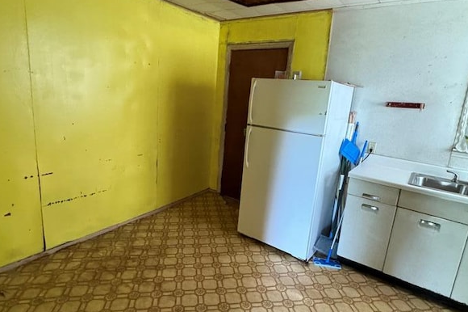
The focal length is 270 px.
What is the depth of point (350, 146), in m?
2.51
